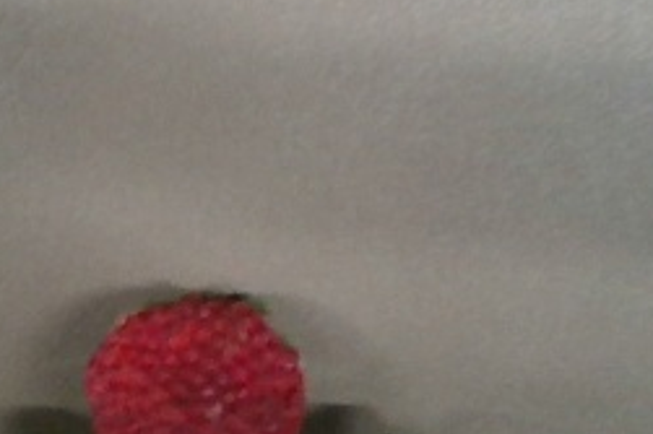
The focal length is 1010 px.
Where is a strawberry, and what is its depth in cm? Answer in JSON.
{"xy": [193, 383], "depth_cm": 14.7}
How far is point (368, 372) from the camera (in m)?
0.161
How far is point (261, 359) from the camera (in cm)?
14.9
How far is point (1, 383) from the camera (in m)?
0.161
